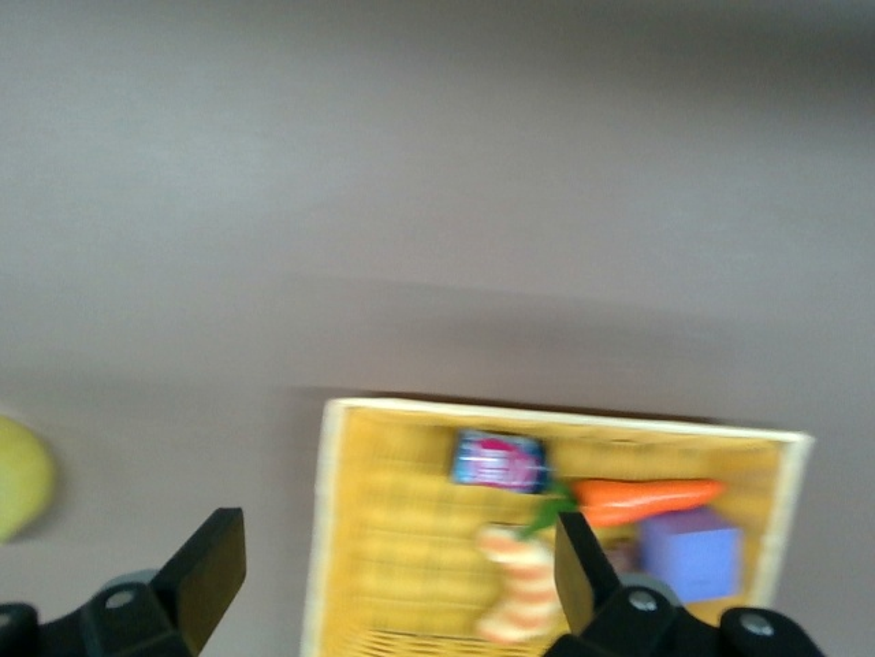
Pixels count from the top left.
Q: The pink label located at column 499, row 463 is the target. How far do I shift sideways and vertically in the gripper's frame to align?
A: 6cm to the right, 8cm down.
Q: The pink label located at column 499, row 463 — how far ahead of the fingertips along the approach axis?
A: 26cm.
